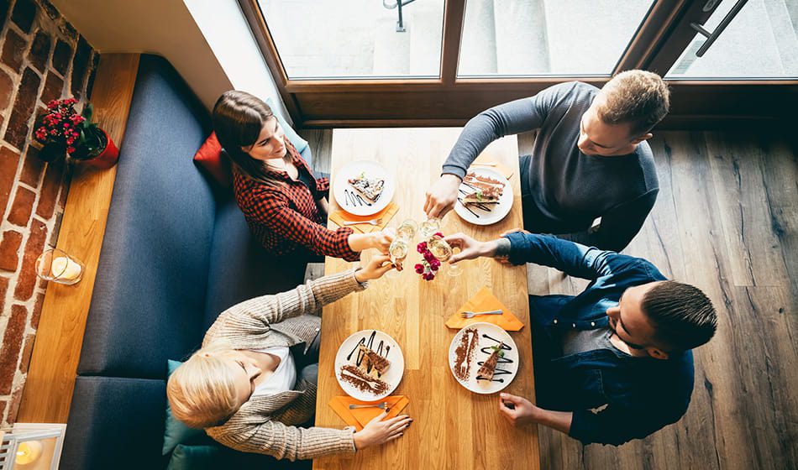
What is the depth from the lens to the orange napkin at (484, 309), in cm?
169.6
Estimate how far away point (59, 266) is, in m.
1.714
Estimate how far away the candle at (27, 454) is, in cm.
152.7
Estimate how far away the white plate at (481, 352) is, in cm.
162.3
